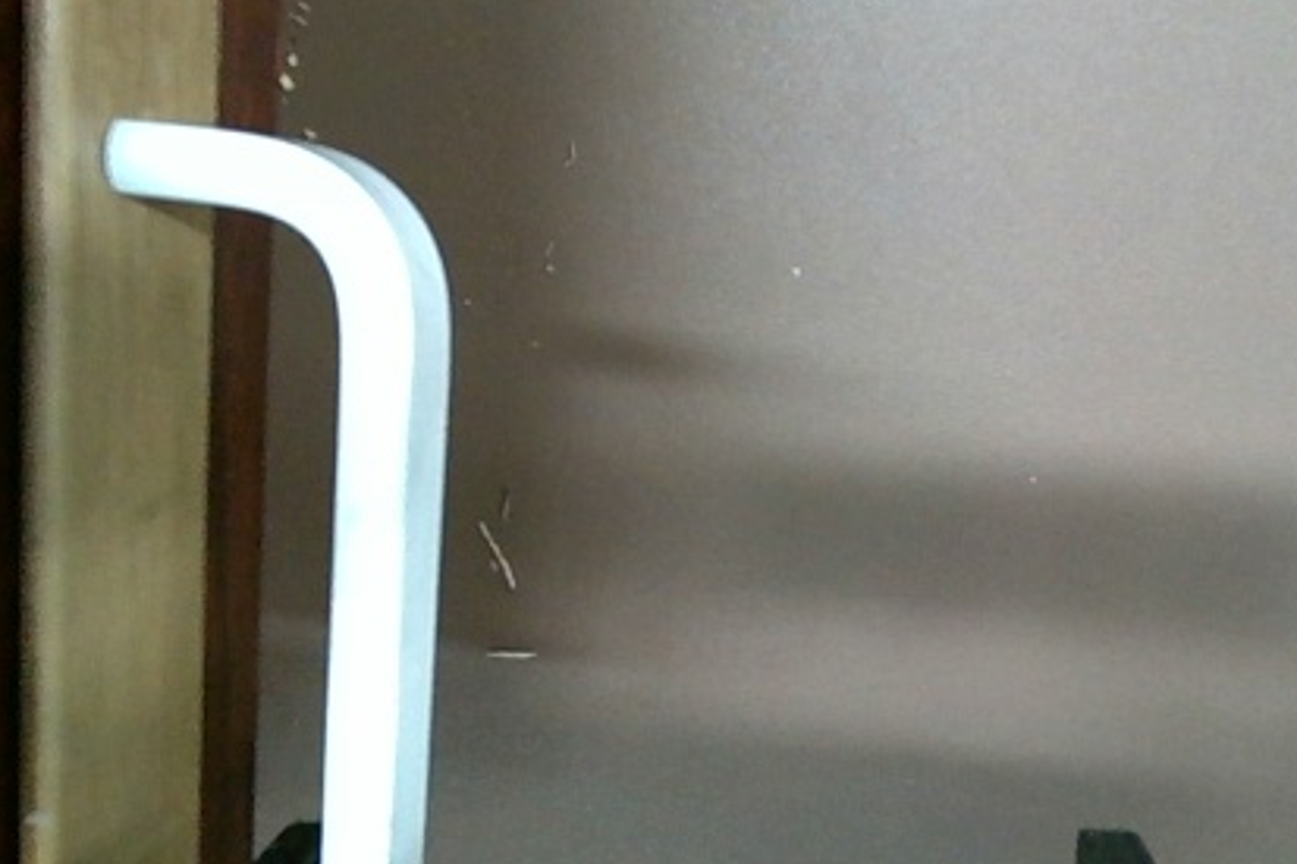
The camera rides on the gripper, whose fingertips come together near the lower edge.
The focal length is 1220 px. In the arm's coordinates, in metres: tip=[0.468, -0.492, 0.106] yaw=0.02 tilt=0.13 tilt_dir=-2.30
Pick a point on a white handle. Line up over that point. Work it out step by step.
White handle: pixel (372, 240)
Where the gripper would land: (798, 576)
Gap right in the picture ~ -0.025 m
Gap up in the picture ~ 0.086 m
Picture right, in the arm's axes = (cos(yaw), sin(yaw)) = (cos(0.02), sin(0.02)) = (1.000, 0.020)
Picture up, in the arm's axes = (-sin(yaw), cos(yaw)) = (-0.020, 1.000)
Move = gap right * picture right + gap up * picture up = -0.025 * (1.000, 0.020) + 0.086 * (-0.020, 1.000) = (-0.027, 0.085) m
New position = tip + move = (0.468, -0.492) + (-0.027, 0.085) = (0.441, -0.407) m
Length of the move = sqrt((-0.027)**2 + 0.085**2) = 0.089 m
Lined up already (within 0.02 m)? 0.089 >= 0.02, so no
